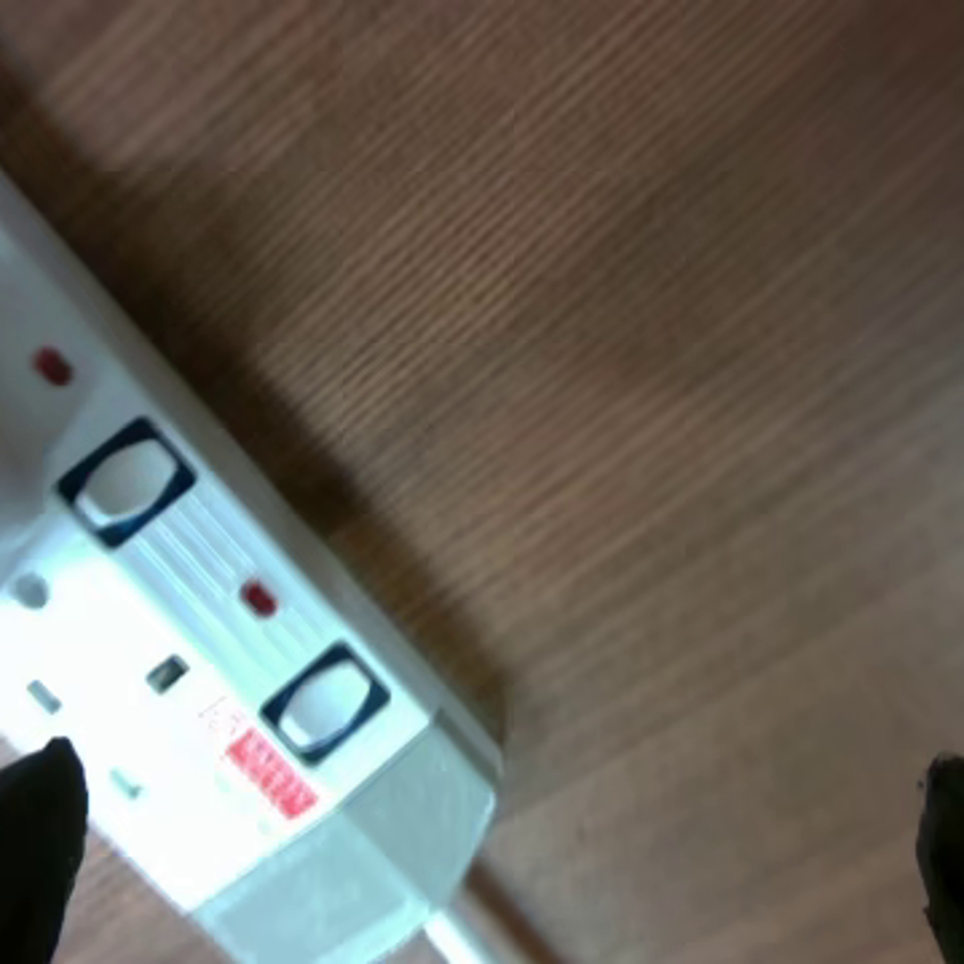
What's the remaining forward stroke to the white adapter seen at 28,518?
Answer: Approx. 5.5 cm.
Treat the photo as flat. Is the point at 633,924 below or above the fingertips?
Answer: Below.
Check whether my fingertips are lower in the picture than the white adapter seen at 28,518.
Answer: Yes.
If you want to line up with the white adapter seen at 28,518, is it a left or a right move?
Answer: Left.
